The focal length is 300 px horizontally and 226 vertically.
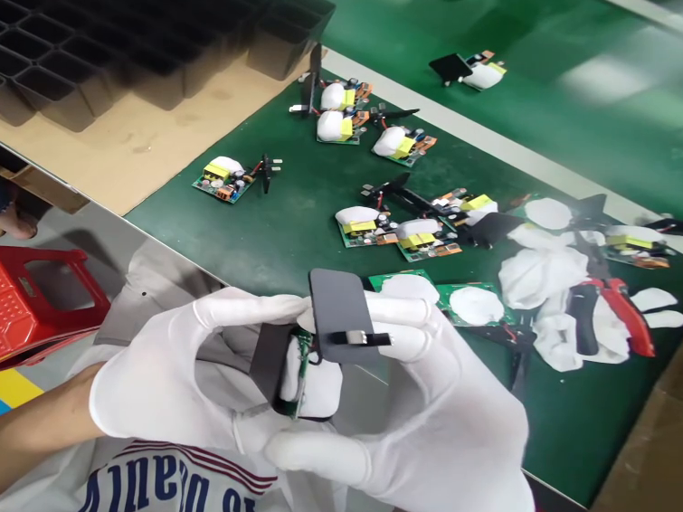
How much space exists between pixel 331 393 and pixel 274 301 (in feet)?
0.194

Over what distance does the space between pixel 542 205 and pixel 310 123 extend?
26.6 cm

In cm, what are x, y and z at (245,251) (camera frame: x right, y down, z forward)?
(-8.8, -0.5, 29.1)

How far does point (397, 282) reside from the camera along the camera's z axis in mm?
329

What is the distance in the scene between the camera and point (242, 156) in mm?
306

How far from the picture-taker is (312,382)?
15.3 centimetres

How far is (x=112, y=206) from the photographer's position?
0.235 metres

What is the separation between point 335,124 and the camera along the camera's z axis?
0.341 metres

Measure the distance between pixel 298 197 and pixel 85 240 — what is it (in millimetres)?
933

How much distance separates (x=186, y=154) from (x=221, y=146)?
4.1cm

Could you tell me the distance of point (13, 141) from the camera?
0.645ft

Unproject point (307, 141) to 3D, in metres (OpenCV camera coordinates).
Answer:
(-0.033, -0.170, 0.345)

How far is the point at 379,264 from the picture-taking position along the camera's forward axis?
351 mm

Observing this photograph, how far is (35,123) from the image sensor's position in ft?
0.682

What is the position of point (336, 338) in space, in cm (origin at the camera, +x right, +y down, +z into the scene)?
(-0.3, 4.6, 14.3)

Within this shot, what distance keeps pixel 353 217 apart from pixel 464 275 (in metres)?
0.146

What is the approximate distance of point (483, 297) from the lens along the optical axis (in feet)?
1.178
